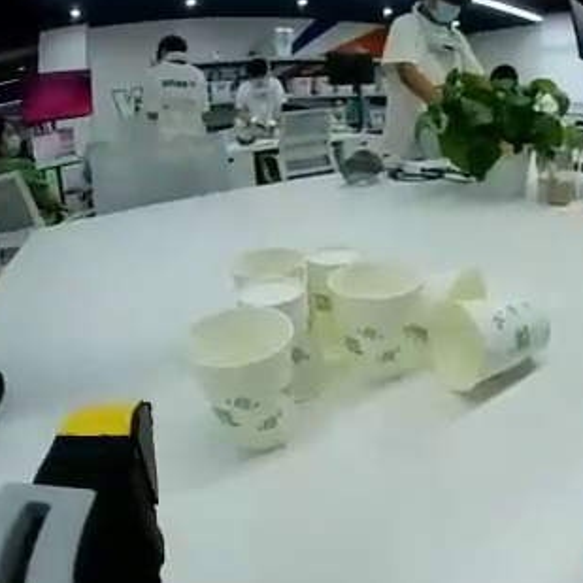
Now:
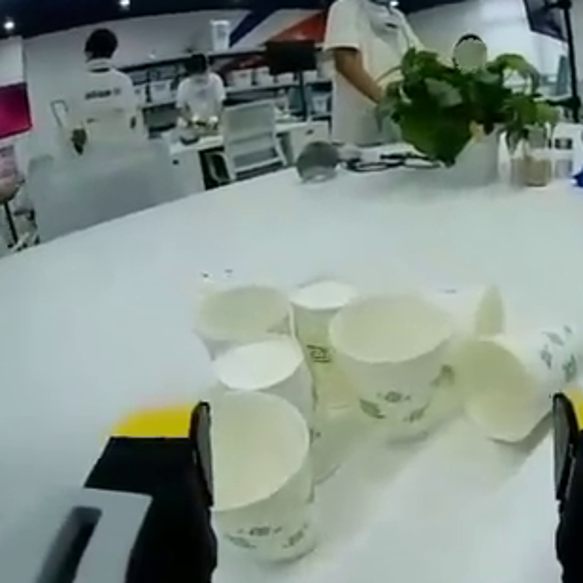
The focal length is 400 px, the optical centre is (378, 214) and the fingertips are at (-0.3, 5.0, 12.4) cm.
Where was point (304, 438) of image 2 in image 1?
[288, 336]
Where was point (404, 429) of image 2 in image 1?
[379, 369]
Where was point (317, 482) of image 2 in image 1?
[302, 395]
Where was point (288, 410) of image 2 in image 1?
[281, 317]
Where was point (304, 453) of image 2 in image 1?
[286, 345]
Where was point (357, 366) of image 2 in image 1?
[345, 304]
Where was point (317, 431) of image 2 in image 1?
[307, 353]
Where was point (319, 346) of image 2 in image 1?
[323, 294]
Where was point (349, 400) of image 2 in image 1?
[340, 344]
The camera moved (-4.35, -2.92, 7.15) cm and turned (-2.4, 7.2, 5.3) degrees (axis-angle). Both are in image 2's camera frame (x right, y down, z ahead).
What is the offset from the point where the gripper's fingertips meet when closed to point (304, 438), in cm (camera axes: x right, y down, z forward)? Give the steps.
Same point in image 1: (288, 336)
Lens distortion: too large to triangulate
Depth by eye ≈ 15.4 cm
Right of the camera ≈ -3.2 cm
Down from the camera ≈ 9.9 cm
From the fingertips = (right, down, depth) - fingertips = (-3.2, 9.9, 15.4) - (-0.3, 5.0, 12.4) = (-2.9, 4.9, 3.0) cm
Would closing now pinch that exact spot? no
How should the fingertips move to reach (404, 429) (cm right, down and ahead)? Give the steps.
Same point in image 1: (379, 369)
Lens distortion: too large to triangulate
Depth by eye ≈ 23.1 cm
Right of the camera ≈ 1.7 cm
Down from the camera ≈ 13.8 cm
From the fingertips = (right, down, depth) - fingertips = (1.7, 13.8, 23.1) - (-0.3, 5.0, 12.4) = (2.0, 8.8, 10.7) cm
Would closing now pinch that exact spot? no
